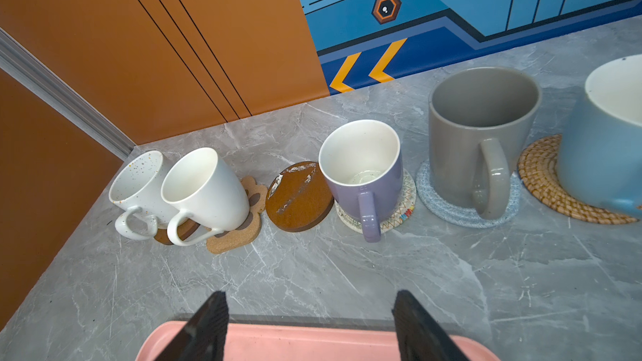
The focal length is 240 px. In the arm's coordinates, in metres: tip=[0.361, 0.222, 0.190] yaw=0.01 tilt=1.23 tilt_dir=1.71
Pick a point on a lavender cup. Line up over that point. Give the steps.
Lavender cup: pixel (362, 173)
Going straight down, the gripper lands at: (380, 356)
Offset right in the picture ≈ 0.013 m (measured parallel to the ground, though from here the point appears left of the landing spot)
Offset up in the picture ≈ 0.188 m
Picture right, in the arm's axes = (cos(yaw), sin(yaw)) = (cos(0.01), sin(0.01)) = (1.000, 0.010)
Picture up, in the arm's axes = (-sin(yaw), cos(yaw)) = (-0.010, 1.000)
Move = offset right × picture right + offset up × picture up = 0.013 × (1.000, 0.010) + 0.188 × (-0.010, 1.000) = (0.011, 0.188) m
Target = tip + move = (0.361, 0.222) + (0.011, 0.188) = (0.372, 0.410) m
Length of the move = √(0.011² + 0.188²) = 0.188 m
Lined up to begin with (within 0.02 m)? 0.188 ≥ 0.02, so no
